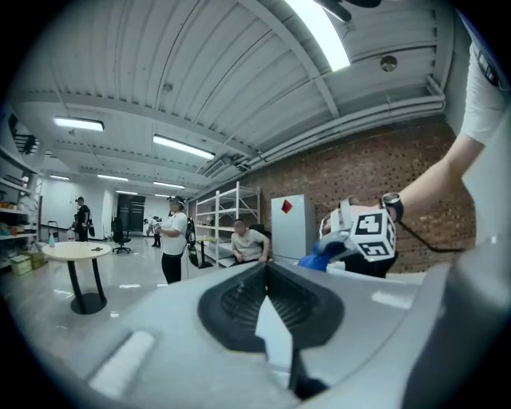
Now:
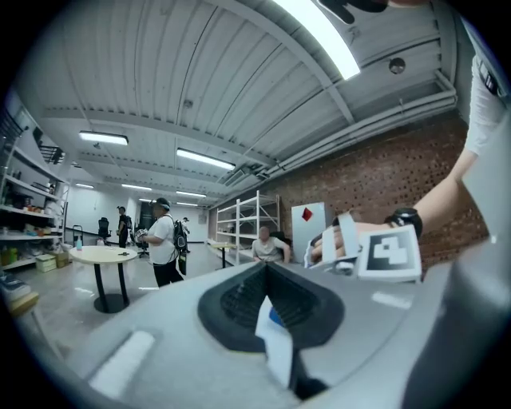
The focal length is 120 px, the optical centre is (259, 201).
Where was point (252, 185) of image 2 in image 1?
[233, 177]
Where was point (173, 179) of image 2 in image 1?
[151, 169]
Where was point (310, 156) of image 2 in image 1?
[293, 148]
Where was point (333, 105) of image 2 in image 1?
[319, 98]
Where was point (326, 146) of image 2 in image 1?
[309, 139]
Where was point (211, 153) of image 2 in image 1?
[190, 141]
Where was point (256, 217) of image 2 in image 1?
[236, 209]
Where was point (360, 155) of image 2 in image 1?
[342, 150]
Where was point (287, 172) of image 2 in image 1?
[268, 164]
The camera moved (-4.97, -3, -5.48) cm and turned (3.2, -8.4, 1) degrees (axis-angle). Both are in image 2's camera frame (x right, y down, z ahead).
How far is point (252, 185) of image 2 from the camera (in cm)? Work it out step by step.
In image 1: (233, 177)
Lens distortion: small
Corrected for the turn = (233, 177) rotated by (-3.2, 8.4, -1) degrees = (251, 185)
Shift in x = 251 − 252 = -1 px, too small to triangulate
Depth by eye ≈ 358.1 cm
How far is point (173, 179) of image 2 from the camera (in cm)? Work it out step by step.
In image 1: (151, 169)
Lens distortion: too large to triangulate
Depth by eye ≈ 360.5 cm
